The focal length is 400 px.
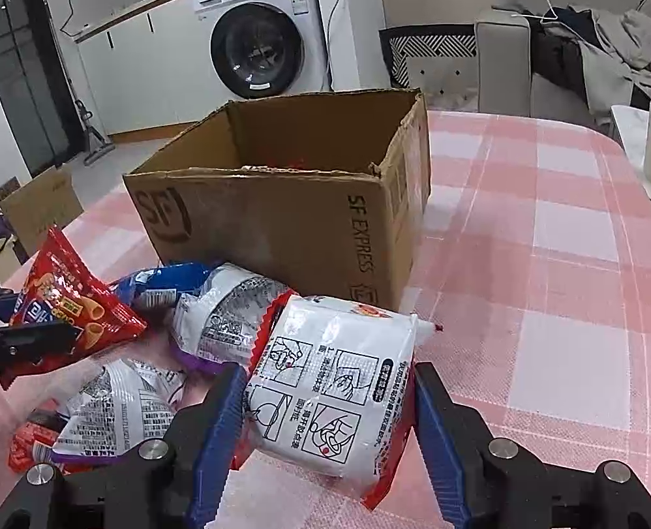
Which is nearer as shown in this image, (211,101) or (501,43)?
(501,43)

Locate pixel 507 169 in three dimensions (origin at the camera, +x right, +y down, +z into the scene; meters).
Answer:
(0.211, -0.111, 0.424)

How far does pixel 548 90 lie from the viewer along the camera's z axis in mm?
1501

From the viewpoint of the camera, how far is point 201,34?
2154 millimetres

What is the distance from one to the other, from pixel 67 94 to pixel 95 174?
2.511 ft

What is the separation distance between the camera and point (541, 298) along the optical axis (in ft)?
0.867

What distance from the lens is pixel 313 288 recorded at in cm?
27.8

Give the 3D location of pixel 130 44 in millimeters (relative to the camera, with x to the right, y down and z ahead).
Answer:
(-1407, -1602, 2336)

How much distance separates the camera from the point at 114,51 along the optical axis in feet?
7.882

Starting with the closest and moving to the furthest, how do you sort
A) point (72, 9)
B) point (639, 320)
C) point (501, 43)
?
point (639, 320) → point (501, 43) → point (72, 9)

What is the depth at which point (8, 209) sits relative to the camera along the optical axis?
4.182ft

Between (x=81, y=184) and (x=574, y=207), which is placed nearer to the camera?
(x=574, y=207)

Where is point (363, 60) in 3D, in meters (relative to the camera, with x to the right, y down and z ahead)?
(0.224, -1.223, 2.178)

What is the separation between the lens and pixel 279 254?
10.60 inches

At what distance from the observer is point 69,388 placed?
27.3cm

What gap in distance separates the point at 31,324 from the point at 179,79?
8.743 feet

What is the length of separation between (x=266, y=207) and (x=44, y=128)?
3048 millimetres

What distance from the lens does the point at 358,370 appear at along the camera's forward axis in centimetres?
11.4

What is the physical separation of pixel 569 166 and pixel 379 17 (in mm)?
2544

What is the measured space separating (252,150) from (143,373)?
0.930 ft

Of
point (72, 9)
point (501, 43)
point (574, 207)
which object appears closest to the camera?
point (574, 207)

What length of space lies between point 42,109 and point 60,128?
239 millimetres

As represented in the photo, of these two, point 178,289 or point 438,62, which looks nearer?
point 178,289
